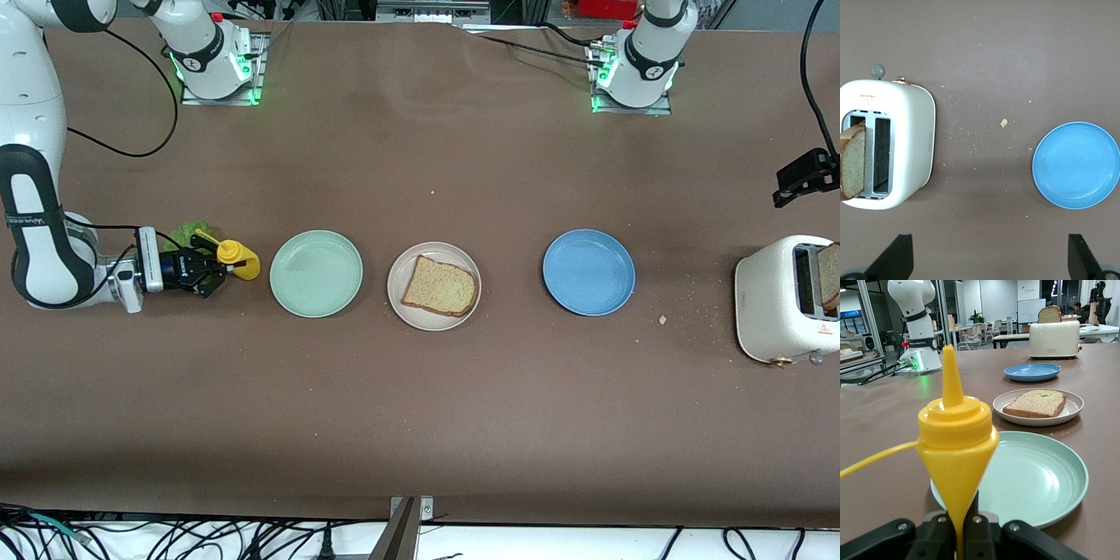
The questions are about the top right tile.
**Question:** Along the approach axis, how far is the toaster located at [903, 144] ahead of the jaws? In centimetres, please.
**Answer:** 27.6

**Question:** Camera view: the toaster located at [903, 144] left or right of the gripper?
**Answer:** left

